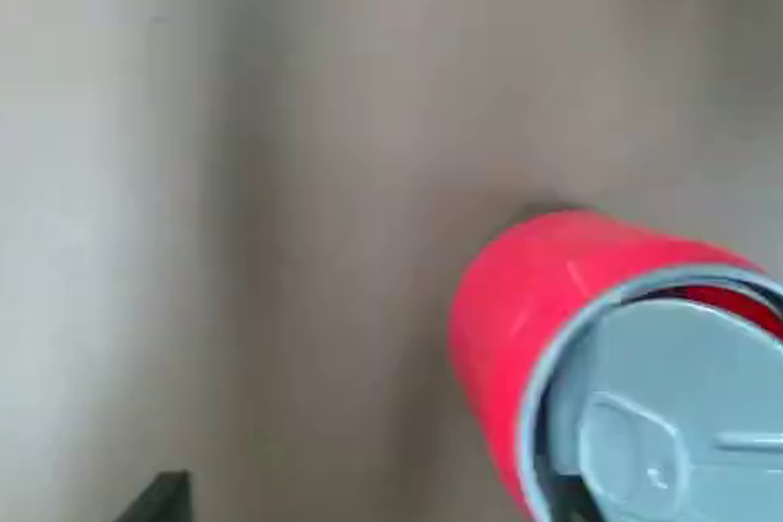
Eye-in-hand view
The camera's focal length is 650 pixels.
Prompt: Advance the TCP 4.7 inches along its approach direction: would it remain short of the silver-grey push lid at pixel (725, 464)? Answer yes or no.
Response: Yes.

Prompt: Relative to the gripper, how far over to the left or right is the silver-grey push lid at pixel (725, 464)? (Unit: inches) Roughly is fine.
Response: right by 6

